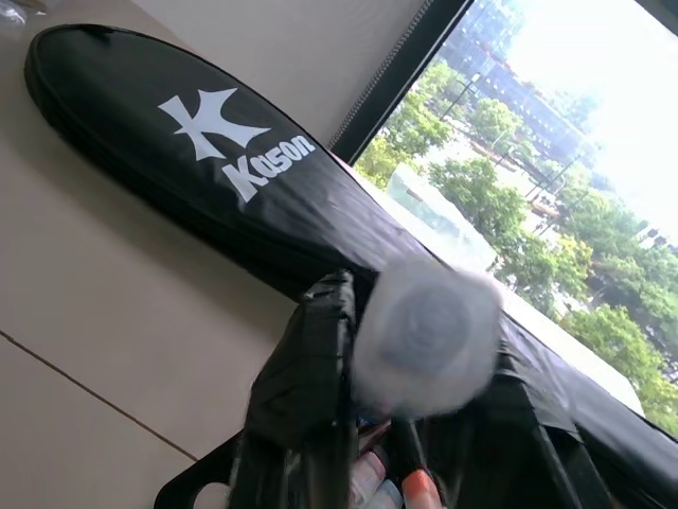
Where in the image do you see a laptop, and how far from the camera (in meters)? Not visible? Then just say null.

null

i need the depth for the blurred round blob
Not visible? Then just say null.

It's about 0.064 m away.

